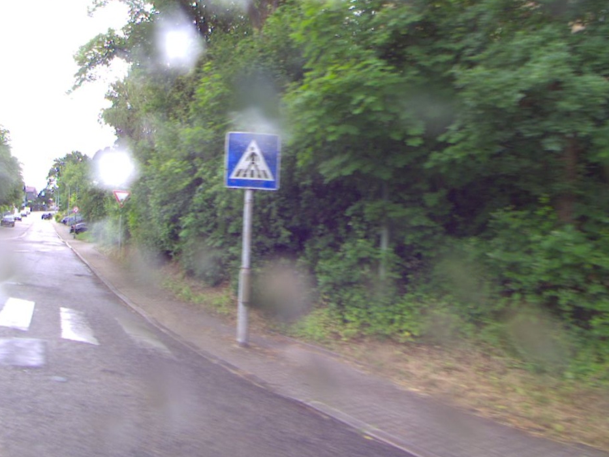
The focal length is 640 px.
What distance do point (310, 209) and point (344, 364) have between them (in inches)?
127

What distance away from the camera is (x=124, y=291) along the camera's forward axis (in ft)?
54.5

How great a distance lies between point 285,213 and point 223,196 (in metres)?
1.17

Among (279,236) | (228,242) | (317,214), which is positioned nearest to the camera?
(317,214)

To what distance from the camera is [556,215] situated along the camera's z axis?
352 inches

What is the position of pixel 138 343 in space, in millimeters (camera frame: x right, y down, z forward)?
(-2498, 1658, 9376)

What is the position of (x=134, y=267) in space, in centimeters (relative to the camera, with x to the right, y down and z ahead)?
(-622, 138, 2289)

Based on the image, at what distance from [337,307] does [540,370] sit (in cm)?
322

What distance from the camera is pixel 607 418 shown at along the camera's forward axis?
696 centimetres

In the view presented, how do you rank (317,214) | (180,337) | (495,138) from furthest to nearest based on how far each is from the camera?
(317,214), (180,337), (495,138)

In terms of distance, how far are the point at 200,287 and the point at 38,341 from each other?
7.11m

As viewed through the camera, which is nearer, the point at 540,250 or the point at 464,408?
the point at 464,408

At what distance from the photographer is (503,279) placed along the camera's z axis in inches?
350

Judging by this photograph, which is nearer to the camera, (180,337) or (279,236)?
(180,337)

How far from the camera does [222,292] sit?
47.3ft

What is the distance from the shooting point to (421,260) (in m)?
10.8

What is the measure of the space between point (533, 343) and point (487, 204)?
110 inches

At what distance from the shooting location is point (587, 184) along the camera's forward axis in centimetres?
942

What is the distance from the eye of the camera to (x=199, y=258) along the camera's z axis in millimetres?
15345

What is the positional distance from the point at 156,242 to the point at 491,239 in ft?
40.1

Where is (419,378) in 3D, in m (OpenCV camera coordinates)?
(1.38, 1.80, 8.18)

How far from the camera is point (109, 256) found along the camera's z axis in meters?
30.6

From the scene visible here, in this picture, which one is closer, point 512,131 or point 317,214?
point 512,131
